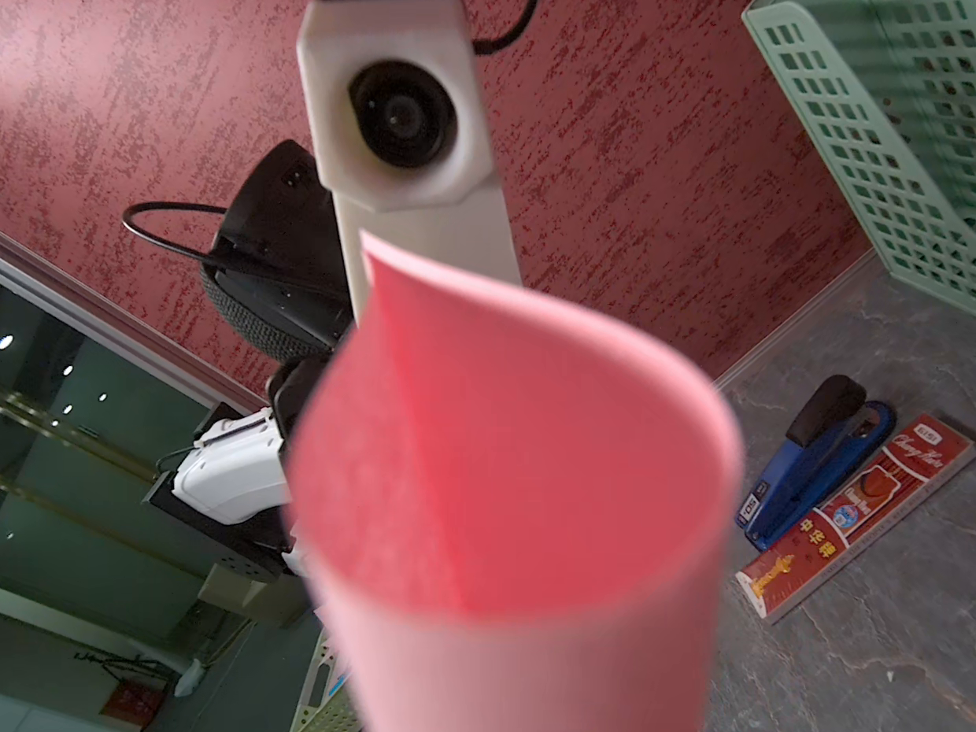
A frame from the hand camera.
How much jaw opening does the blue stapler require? approximately 5.7 cm
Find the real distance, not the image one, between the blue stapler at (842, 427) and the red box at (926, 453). approximately 6.1 cm
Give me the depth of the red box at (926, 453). approximately 39.6 cm
